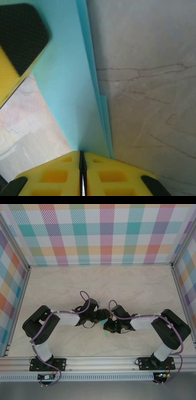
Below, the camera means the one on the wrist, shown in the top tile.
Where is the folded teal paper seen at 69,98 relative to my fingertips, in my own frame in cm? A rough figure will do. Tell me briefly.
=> About 1cm to the left, 4cm up and 0cm forward.
